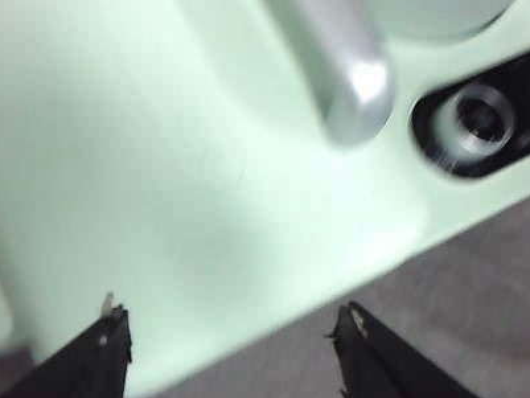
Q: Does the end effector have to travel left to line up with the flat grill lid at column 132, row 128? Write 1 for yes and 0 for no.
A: 1
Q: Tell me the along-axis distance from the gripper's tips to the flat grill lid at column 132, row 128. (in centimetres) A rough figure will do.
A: About 12 centimetres
